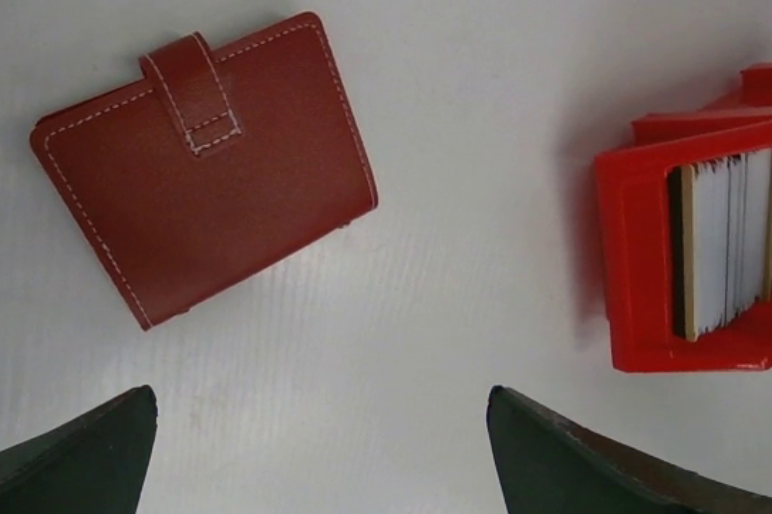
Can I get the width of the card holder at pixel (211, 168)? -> roughly 10.3 cm
